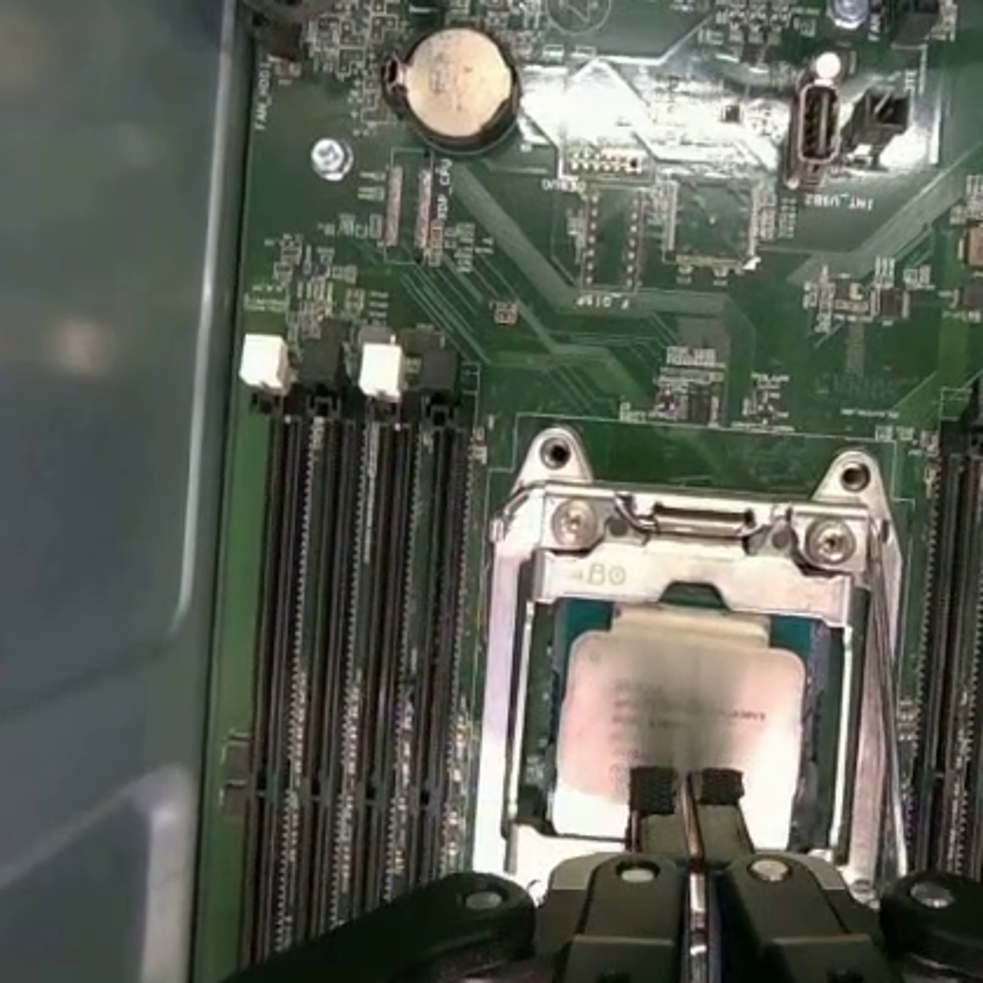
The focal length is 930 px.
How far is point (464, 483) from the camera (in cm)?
17.3
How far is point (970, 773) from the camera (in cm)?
17.2
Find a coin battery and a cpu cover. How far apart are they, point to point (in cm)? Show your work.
Coin battery: pixel (459, 85), depth ≈ 16.8 cm
Cpu cover: pixel (698, 581), depth ≈ 16.7 cm
Difference in the image plane ≈ 10.0 cm
Depth difference = 16.8 - 16.7 = 0.1 cm
Total distance = sqrt(difference in the image plane^2 + depth difference^2) = sqrt(10.0^2 + 0.1^2) = 10.0 cm
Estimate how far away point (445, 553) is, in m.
0.172
